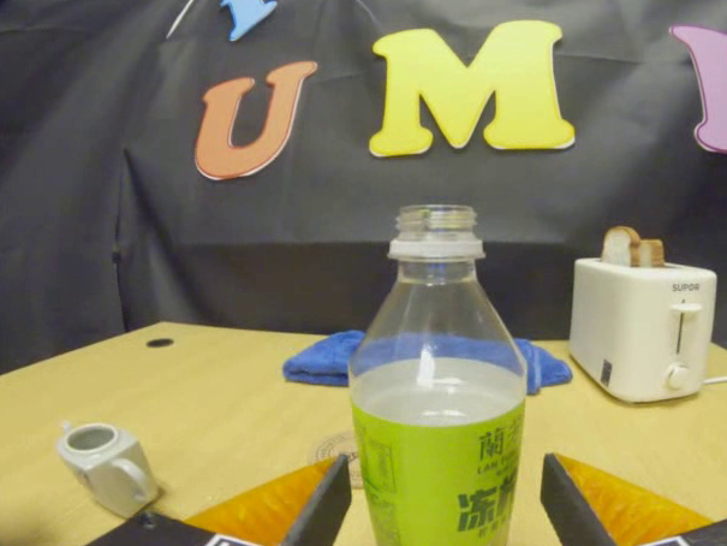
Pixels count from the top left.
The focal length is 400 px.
Which of the two, the point at [218, 67] or the point at [452, 368], is further from the camera?
The point at [218, 67], I'd say.
the toaster at [641, 331] further than 560mm from cam
True or false?
False
Between the point at [201, 330] and the point at [341, 381], which is at greater depth?
Farther: the point at [201, 330]
Tell me if the point at [391, 384] is nearer to the camera than 200mm. True or false?
True
What depth does the camera see the point at [392, 1] at?
700mm from the camera.
